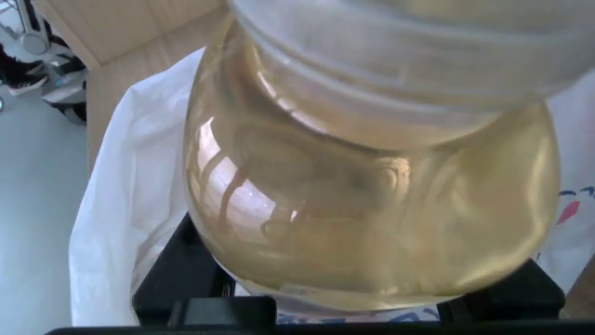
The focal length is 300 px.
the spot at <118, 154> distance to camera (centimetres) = 22
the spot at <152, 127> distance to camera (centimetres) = 23
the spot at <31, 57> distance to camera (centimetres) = 152
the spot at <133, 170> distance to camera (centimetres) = 23
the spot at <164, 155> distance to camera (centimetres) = 24
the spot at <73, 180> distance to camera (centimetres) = 135
